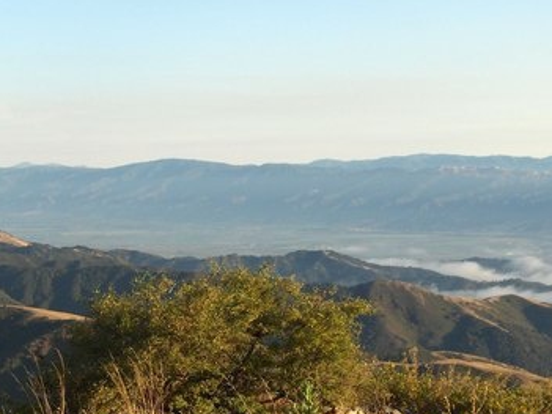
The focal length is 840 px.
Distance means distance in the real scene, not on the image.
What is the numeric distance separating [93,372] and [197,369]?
1.96m

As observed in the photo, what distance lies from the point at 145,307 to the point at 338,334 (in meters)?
3.52

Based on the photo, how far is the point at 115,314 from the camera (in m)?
15.4

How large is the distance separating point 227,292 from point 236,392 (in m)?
2.35

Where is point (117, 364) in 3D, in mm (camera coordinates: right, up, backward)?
(-2595, -2631, -14365)

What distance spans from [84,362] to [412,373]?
5.94m

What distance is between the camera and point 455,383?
48.7 feet

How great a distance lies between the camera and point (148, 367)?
522 inches

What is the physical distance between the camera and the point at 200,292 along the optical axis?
51.5 ft

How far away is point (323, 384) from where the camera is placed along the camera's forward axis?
13.9 metres

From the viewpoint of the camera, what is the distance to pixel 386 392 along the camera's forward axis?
14.6 meters

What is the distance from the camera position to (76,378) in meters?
14.8

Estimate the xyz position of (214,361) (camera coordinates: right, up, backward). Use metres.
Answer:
(-1.01, -2.65, -14.57)

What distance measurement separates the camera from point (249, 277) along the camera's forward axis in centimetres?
1682

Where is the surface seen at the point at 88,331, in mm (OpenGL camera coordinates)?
(-3361, -2285, -15824)

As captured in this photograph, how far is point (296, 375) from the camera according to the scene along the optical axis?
14338 mm

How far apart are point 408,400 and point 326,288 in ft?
10.3

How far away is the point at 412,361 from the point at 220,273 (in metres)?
4.24
